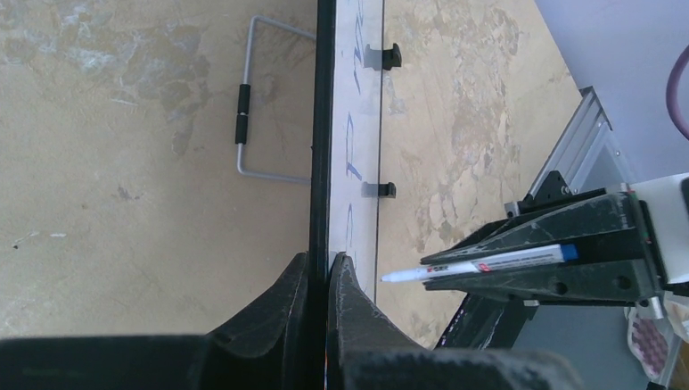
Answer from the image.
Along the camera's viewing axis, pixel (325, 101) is 119 millimeters out.
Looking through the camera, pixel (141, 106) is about 314 millimeters away.
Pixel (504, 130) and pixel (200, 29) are 426 millimeters apart.
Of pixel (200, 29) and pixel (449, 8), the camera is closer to pixel (200, 29).
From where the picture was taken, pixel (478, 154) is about 527 millimeters away.
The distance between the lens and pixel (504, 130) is 559 millimeters.
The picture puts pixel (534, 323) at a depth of 566 millimeters.
